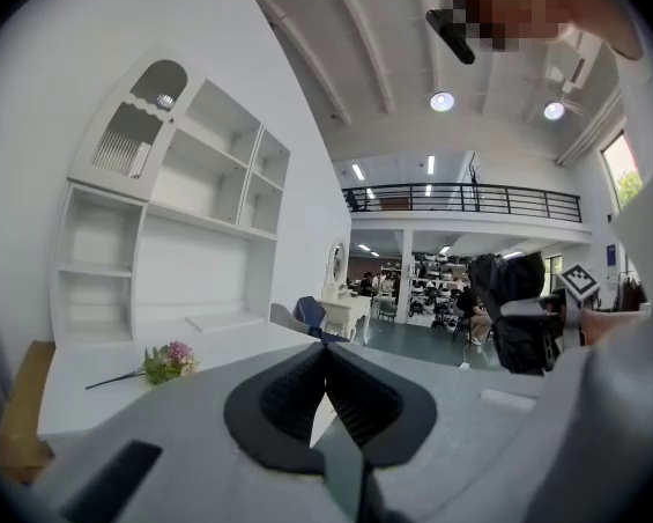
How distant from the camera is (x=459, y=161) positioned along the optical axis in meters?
4.55

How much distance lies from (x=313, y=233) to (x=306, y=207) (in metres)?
0.30

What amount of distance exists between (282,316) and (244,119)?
1.45 metres

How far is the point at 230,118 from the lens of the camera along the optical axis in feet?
2.44

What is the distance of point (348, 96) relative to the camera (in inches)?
154.52

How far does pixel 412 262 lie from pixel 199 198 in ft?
14.10

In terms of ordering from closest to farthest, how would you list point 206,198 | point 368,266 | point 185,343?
point 185,343 → point 206,198 → point 368,266

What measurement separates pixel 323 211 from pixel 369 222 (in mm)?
2917

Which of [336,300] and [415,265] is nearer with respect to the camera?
[336,300]

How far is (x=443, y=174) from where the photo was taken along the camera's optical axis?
5250mm

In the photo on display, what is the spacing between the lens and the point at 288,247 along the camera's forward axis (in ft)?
5.05

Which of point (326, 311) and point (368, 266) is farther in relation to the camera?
point (368, 266)

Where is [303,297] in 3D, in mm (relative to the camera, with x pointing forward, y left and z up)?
(1798, 242, -383)

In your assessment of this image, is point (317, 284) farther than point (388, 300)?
No

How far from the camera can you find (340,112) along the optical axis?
14.183 feet

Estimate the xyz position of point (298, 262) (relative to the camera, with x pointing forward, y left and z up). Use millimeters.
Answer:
(1692, 272, -6)

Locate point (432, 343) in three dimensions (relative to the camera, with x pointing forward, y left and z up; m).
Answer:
(2.861, -2.012, -1.553)

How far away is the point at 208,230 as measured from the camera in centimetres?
87.2

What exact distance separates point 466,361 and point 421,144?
17.936ft

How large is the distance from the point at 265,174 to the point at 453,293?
15.142 feet

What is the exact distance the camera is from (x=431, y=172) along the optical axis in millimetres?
5127

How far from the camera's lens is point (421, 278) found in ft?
13.27

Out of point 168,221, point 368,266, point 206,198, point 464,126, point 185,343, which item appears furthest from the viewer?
point 368,266
